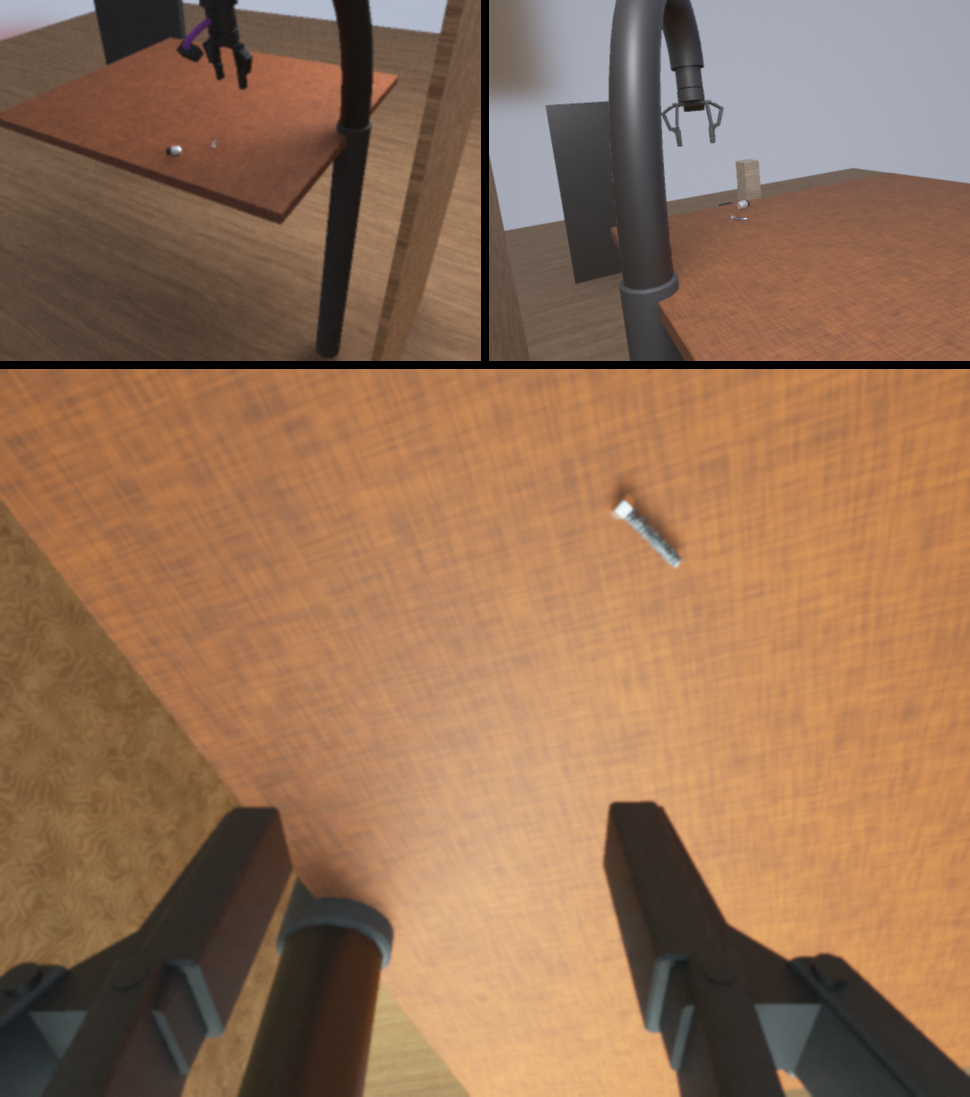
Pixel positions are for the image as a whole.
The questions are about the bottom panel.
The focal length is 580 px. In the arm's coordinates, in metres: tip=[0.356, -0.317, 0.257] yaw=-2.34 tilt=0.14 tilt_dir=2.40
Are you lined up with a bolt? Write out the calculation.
Bolt: at (642, 528)
Where the gripper would land: (466, 530)
Gap right in the image ~ 0.082 m
Gap up in the image ~ 0.001 m
Image right, in the arm's axes = (cos(yaw), sin(yaw)) = (cos(-2.34), sin(-2.34)) = (-0.696, -0.718)
Image up, in the arm's axes = (-sin(yaw), cos(yaw)) = (0.718, -0.696)
Move = gap right * image right + gap up * image up = 0.082 * (-0.696, -0.718) + 0.001 * (0.718, -0.696) = (-0.056, -0.060) m
New position = tip + move = (0.356, -0.317) + (-0.056, -0.060) = (0.300, -0.377) m
Length of the move = sqrt((-0.056)**2 + (-0.060)**2) = 0.082 m
Lined up (within 0.02 m)? 0.082 >= 0.02, so no
